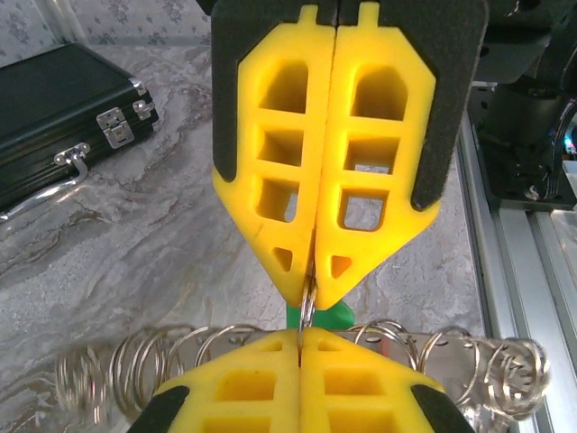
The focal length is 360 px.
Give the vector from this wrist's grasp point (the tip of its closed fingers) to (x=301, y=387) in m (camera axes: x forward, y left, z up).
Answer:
(-0.029, 0.000, 0.004)

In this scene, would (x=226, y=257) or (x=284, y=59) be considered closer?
(x=284, y=59)

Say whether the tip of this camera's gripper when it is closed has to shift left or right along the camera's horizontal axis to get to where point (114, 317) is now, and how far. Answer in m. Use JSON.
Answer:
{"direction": "left", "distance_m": 0.138}

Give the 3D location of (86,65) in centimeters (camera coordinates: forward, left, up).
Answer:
(42.4, 25.1, 18.4)

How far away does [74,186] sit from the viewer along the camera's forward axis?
375 mm

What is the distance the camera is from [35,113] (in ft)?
1.16

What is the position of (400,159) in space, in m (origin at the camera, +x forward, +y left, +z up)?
(0.072, -0.022, 0.012)

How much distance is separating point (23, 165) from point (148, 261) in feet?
0.54

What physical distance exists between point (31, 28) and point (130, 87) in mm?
481

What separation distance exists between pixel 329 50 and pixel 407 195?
3.3 cm

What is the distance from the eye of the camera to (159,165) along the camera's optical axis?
0.39m

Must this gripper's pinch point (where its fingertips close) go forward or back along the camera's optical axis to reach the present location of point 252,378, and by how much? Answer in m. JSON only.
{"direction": "back", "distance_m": 0.021}

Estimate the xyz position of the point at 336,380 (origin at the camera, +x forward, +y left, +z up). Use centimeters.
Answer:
(7.2, -0.9, -3.3)

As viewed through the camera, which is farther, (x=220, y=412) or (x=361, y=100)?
(x=361, y=100)

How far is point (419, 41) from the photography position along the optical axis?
65mm

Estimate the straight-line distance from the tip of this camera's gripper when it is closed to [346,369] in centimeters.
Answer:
2.4

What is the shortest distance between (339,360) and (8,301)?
0.32 meters

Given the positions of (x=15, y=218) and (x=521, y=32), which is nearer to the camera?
(x=521, y=32)

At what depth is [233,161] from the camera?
3.18 inches

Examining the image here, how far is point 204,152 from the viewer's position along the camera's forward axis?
0.40 metres

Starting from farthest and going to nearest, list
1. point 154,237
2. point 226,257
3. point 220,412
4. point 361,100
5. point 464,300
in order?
point 154,237 → point 226,257 → point 464,300 → point 361,100 → point 220,412

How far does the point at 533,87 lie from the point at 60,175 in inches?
17.94

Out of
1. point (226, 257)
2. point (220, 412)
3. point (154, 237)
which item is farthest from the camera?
point (154, 237)

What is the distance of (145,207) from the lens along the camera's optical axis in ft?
1.14

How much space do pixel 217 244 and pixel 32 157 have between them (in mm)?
205

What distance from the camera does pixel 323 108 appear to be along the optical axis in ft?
0.24

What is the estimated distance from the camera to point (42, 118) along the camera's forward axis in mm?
346
